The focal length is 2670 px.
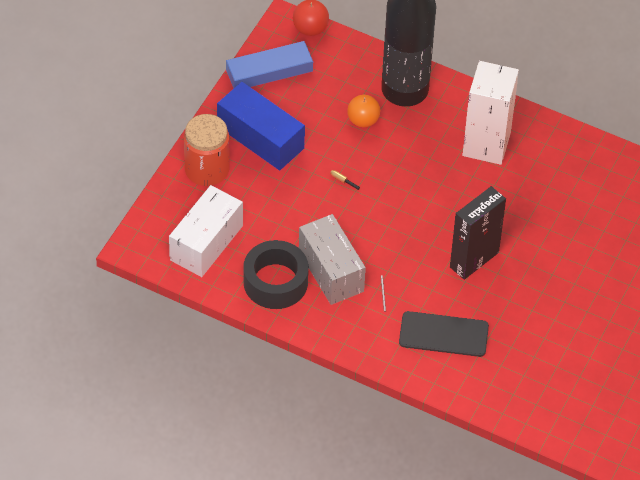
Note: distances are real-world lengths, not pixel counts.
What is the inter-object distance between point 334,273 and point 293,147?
0.31 meters

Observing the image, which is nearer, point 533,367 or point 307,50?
point 533,367

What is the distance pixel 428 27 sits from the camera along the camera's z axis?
474.0cm

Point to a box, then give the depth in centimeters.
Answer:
(477,232), 459.1 centimeters

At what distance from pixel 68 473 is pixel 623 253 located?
1384mm

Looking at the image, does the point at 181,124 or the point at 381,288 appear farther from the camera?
the point at 181,124

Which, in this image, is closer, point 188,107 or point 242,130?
point 242,130

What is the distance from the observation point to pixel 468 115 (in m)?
4.74

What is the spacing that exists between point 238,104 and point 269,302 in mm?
402

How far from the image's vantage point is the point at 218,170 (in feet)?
15.60

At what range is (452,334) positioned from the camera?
4.61 meters

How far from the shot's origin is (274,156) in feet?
15.72

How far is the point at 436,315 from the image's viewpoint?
182.31 inches

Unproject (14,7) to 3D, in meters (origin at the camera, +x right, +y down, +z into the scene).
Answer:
(-0.710, -0.540, 6.216)

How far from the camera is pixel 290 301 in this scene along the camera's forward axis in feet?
15.20

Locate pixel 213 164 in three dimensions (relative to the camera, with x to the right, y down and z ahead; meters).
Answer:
(-0.189, -0.134, 4.735)

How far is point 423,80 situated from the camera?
4.86m

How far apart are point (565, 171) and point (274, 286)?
60.1 cm
